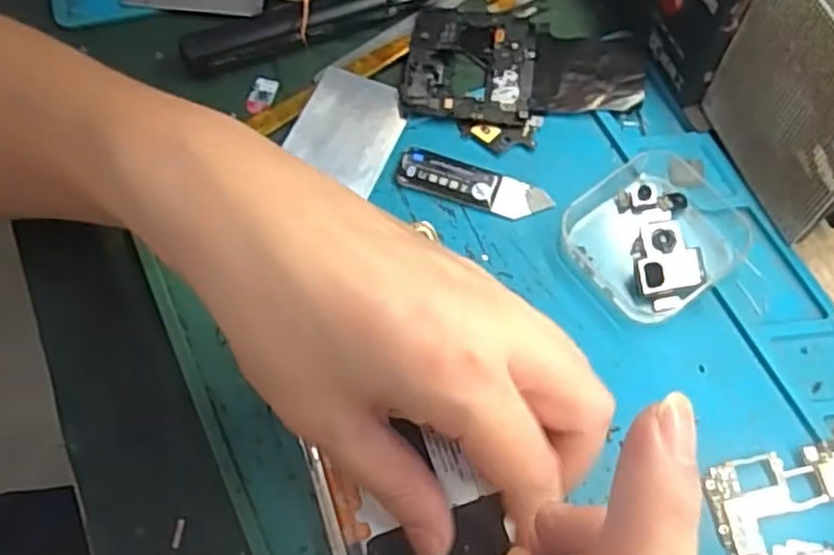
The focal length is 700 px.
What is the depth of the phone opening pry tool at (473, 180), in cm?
30.8
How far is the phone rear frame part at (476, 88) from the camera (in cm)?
32.9
